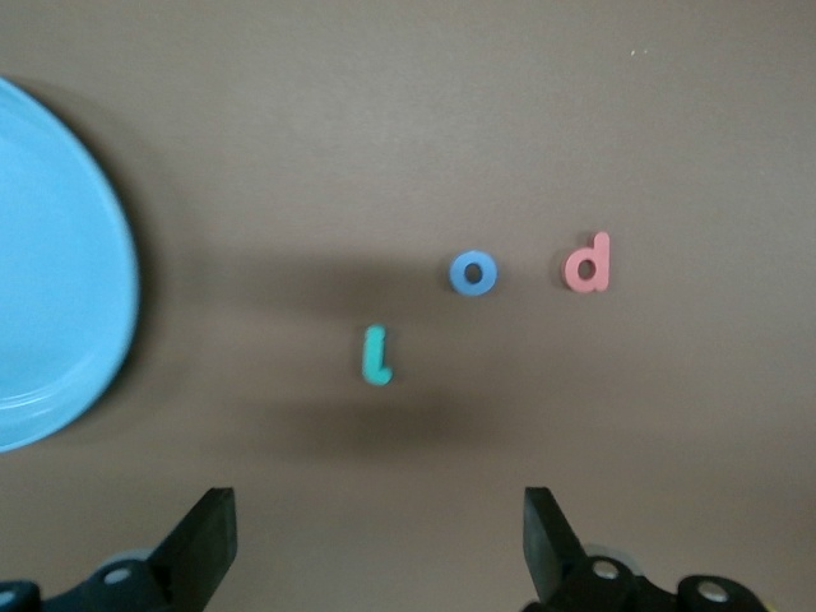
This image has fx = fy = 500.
0.17 metres forward along the gripper axis — would that still leave it short of the blue plate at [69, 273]?
=> No
0.2 metres forward along the gripper axis — would that still leave it short of the pink letter?
=> No
How far sideways must you move the gripper to be aligned with the pink letter?
=> Measured left/right from the fingertips, the pink letter sits 0.111 metres to the right.
Is moving up or moving down in the wrist cam view what aims the gripper at the blue plate?
=> In the camera picture, the jaws need to travel toward the blue plate by going up.
